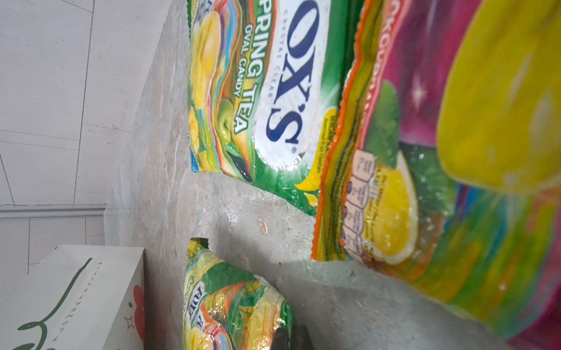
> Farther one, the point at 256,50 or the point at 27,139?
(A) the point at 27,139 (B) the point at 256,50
(A)
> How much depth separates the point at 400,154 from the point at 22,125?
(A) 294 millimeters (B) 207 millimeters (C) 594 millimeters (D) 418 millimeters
(D)
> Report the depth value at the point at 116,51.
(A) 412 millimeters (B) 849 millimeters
(A)
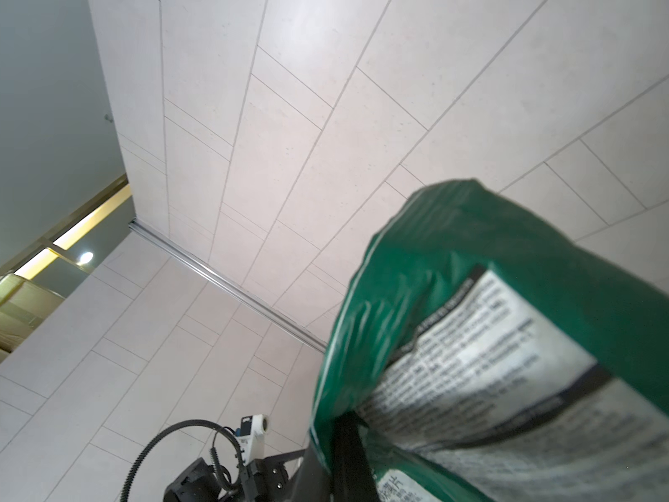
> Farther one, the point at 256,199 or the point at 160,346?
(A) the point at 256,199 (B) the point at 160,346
(B)
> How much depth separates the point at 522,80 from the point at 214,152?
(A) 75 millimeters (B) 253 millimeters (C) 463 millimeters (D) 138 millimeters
(B)
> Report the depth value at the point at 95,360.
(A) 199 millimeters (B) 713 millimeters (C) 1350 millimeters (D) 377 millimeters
(B)
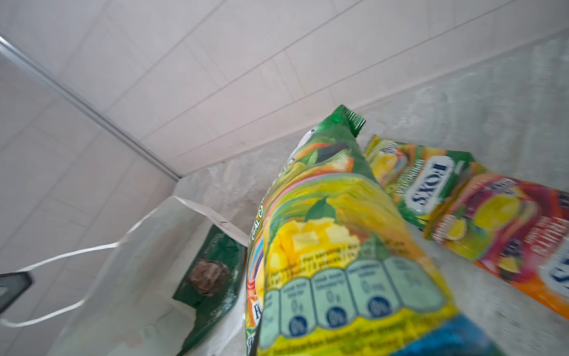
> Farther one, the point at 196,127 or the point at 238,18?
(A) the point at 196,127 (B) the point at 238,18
(A)
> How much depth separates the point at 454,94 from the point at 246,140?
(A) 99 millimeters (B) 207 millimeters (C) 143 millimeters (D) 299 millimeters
(D)
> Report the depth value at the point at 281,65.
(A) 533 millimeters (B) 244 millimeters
(A)
